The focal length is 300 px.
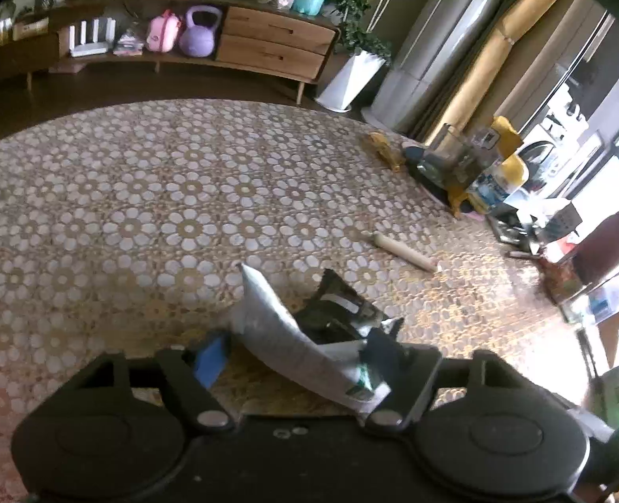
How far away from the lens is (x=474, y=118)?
127.0 cm

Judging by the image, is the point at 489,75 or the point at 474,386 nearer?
the point at 474,386

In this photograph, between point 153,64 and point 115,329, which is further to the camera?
point 153,64

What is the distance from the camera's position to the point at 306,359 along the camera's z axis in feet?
0.462

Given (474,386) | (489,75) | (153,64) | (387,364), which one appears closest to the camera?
(474,386)

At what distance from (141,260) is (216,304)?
2.51 inches

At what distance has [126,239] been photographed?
18.9cm

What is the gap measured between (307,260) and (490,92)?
5.073ft

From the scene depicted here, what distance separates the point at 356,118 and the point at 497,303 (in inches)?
58.45

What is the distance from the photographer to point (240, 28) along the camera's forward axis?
99.6 centimetres

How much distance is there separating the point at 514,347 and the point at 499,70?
1.480 meters

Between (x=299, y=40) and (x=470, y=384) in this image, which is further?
(x=299, y=40)

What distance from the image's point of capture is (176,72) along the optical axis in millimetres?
1214

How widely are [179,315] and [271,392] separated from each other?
0.078 m

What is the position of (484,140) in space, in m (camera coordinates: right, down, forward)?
(0.235, -0.152, 0.326)

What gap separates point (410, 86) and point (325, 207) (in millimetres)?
1408

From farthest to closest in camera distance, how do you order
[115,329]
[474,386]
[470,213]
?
[470,213] → [115,329] → [474,386]

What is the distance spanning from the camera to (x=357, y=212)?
29.6 centimetres

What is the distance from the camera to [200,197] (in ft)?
0.772

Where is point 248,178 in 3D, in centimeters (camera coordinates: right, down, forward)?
(-5.7, -6.8, 26.7)

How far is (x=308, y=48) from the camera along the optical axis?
113.8cm

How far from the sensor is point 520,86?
1001 millimetres

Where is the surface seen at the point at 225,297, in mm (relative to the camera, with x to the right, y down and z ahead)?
(-58, 31, 195)
